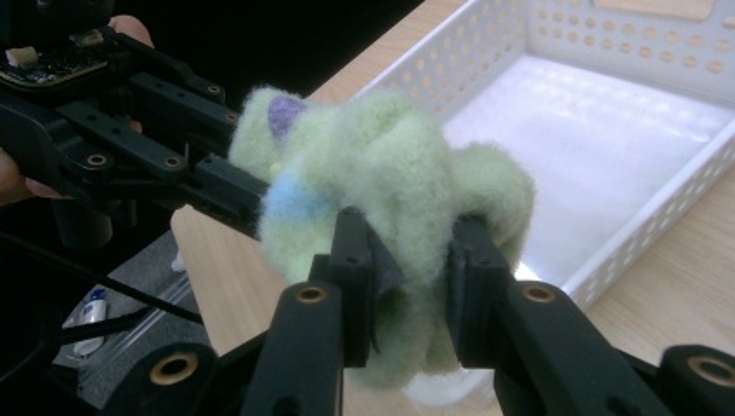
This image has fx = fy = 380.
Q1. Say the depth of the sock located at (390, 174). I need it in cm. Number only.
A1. 8.6

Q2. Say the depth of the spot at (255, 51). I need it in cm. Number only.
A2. 92.6

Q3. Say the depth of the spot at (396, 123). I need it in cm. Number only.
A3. 9.1

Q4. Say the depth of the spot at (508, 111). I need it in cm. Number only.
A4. 33.4

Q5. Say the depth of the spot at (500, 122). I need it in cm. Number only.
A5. 33.2

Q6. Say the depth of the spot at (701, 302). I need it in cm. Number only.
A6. 20.2

